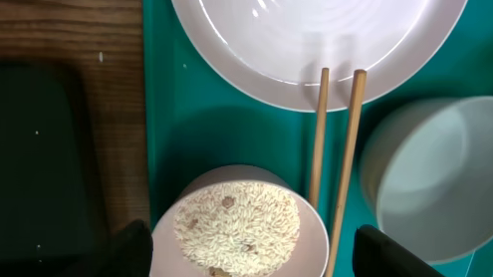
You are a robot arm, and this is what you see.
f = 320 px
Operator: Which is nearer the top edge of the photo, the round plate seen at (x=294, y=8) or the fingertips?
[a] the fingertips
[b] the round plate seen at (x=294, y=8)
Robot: b
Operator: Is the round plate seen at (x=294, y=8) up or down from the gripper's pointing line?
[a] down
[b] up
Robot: b
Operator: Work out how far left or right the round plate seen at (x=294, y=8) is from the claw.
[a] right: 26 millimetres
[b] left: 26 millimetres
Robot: a
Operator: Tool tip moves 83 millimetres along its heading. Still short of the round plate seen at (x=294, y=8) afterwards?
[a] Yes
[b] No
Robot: a
